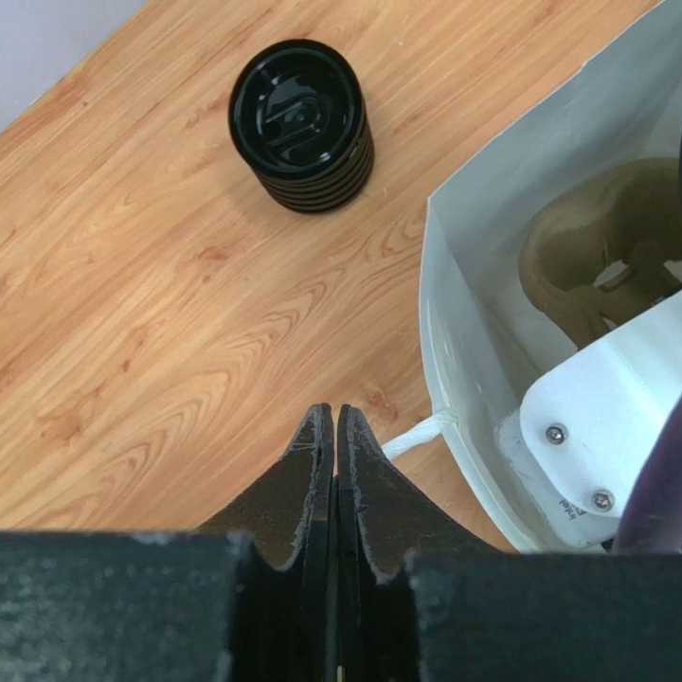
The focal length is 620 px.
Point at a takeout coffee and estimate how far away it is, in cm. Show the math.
Location: (301, 126)
Opposite edges: (275, 44), (325, 212)
Apparent size = √((325 − 275)² + (212 − 44)²) = 175 px
True size ≈ 11.6 cm
Distance from the camera = focal length × true size / apparent size = 620 × 11.6 / 175 = 41.1 cm
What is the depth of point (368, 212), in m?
0.47
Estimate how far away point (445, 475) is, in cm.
42.6
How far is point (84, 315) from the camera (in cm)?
51.6
